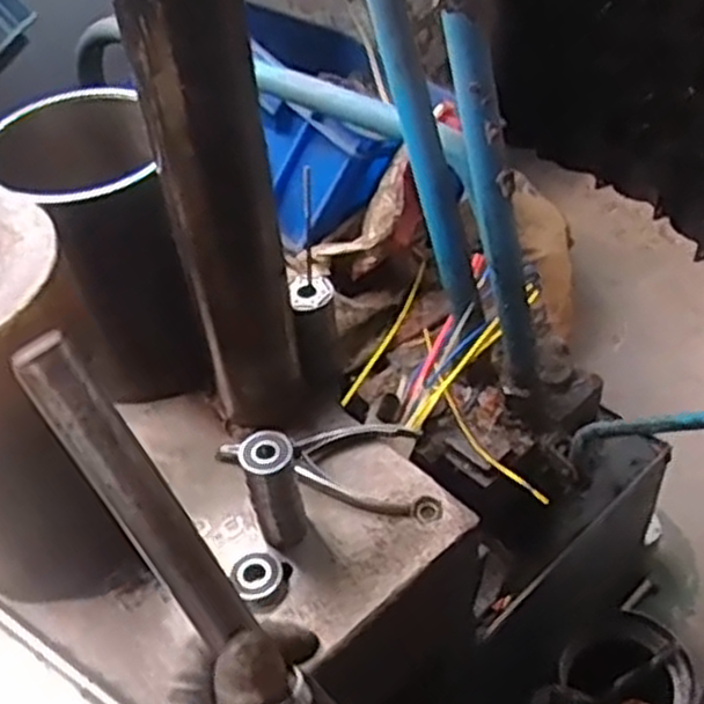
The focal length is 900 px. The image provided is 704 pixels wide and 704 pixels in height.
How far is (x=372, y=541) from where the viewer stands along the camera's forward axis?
22.81 inches

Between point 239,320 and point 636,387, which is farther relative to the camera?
point 636,387

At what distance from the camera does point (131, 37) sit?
454mm

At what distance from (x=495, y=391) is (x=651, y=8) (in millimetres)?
847

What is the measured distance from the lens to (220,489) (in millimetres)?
612

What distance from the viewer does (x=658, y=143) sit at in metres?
1.432

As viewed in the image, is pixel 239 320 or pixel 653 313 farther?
pixel 653 313

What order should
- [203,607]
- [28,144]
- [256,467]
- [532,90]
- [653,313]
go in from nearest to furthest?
1. [203,607]
2. [256,467]
3. [28,144]
4. [653,313]
5. [532,90]

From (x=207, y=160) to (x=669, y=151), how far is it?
1.124 meters

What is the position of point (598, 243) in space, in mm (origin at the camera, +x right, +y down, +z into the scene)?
(410, -180, 1489)

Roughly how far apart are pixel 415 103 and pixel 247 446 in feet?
0.880

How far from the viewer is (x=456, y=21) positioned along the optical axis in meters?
0.542

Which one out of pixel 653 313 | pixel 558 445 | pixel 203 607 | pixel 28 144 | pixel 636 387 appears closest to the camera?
pixel 203 607

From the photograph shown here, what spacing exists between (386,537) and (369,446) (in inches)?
2.94

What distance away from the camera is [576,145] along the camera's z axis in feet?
5.227

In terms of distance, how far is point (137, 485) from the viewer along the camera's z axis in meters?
0.320

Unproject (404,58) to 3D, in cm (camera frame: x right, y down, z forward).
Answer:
(3.5, -19.6, 60.6)

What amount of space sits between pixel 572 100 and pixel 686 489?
75.9 centimetres

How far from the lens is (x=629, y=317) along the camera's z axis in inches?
53.40

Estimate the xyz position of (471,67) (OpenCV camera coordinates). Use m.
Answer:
(0.074, -0.175, 0.559)

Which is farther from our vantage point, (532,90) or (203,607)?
(532,90)

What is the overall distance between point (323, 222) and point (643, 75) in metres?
0.775

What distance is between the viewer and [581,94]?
1518 mm
